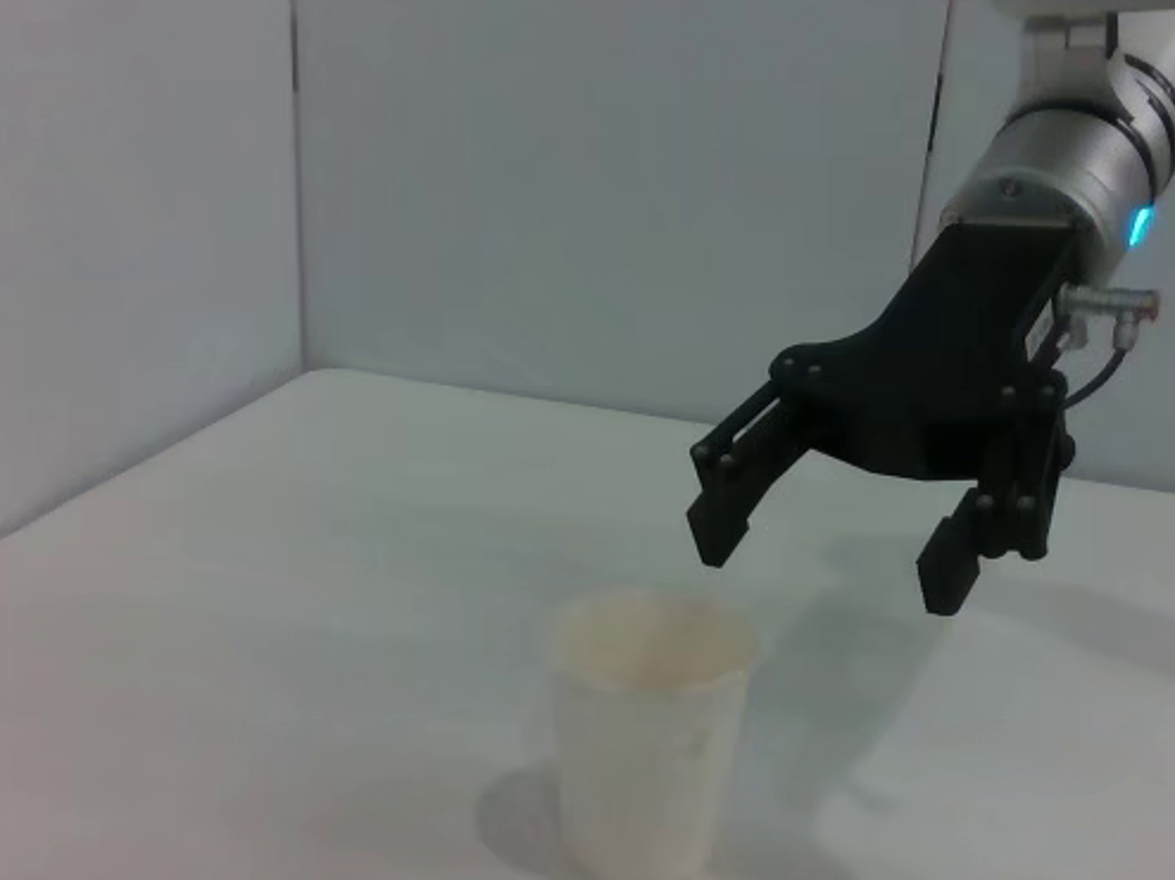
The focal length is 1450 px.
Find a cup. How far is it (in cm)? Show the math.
Location: (641, 738)
Endpoints: (552, 724), (733, 750)
Size in pixels = √((733 − 552)² + (750 − 724)²) = 183 px
True size ≈ 6.0 cm
Distance from the camera = focal length × true size ÷ size in pixels = 1450 × 6.0 ÷ 183 = 47.5 cm
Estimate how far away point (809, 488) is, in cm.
83.3
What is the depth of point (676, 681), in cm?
51.5
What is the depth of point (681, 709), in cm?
45.3
